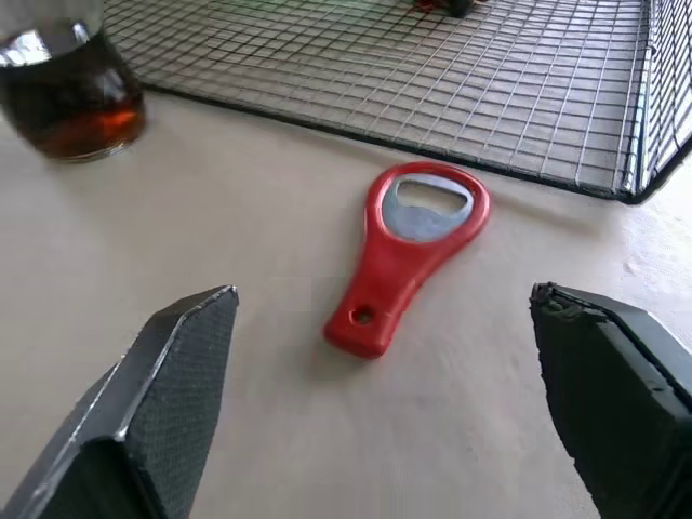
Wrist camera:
Q: Say the depth of the point at (430,450). Report lengths in centimetres. Tell me briefly.
A: Approximately 10.9 cm.
Q: Next: the point at (213,297) or the opener located at (416,253), which is closer to the camera? Tell me briefly.
A: The nearer one is the point at (213,297).
Q: For the log: distance between the point at (595,320) and the opener located at (416,253)? Report lengths in centimetres. Tell me briefly.
A: Straight line: 7.7 cm.
Q: Estimate the true distance between the point at (372,138) and the point at (50,149). Report lengths in centimetres. Tell me briefly.
A: approx 15.0 cm
Q: Estimate the camera's range to the point at (175,61). Report lengths in centimetres. Tell me briefly.
A: I'd say 25.2 cm.
Q: How far away does the point at (595,320) sit from the point where this was shot? Report lengths in centimetres. Tell me briefly.
A: Close to 7.5 cm.
Q: Estimate the camera's range to the point at (50,149). Report lengths in centimetres. Tell me briefly.
A: Estimated at 19.5 cm.
Q: what depth is the point at (293,349) at
Report lengths in centimetres. Tell me briefly.
A: The camera is 13.0 cm from the point at (293,349).
